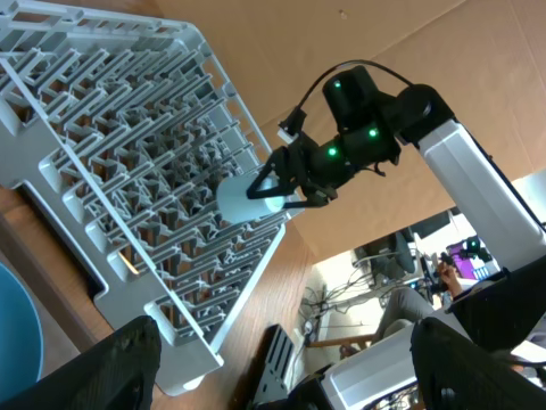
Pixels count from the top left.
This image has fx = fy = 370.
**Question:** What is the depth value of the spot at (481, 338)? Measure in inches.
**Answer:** Its depth is about 15.2in.

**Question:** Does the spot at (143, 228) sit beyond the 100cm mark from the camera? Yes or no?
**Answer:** No

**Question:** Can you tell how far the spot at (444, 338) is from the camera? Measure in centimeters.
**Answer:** About 8.1cm from the camera.

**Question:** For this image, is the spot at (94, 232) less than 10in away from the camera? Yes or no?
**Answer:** No

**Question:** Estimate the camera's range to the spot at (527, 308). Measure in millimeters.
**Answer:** Somewhere near 367mm.

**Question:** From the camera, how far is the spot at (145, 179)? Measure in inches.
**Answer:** Approximately 22.8in.

